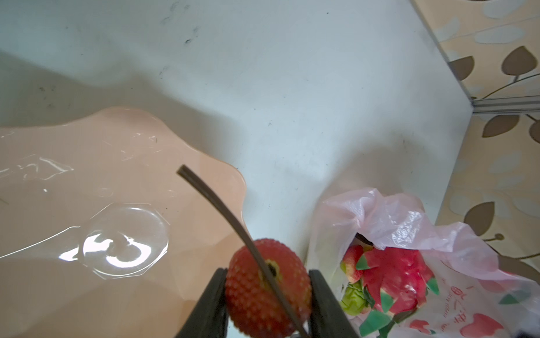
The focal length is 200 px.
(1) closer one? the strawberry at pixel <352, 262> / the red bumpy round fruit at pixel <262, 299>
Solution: The red bumpy round fruit is closer to the camera.
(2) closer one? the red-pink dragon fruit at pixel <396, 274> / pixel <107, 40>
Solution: Pixel <107, 40> is closer to the camera.
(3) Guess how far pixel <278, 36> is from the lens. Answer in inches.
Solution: Its depth is about 10.1 in.
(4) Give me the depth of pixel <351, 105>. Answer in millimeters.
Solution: Estimated at 344 mm.
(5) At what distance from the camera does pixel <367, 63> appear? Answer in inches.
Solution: Its depth is about 13.6 in.
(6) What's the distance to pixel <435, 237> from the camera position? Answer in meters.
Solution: Its depth is about 0.257 m.
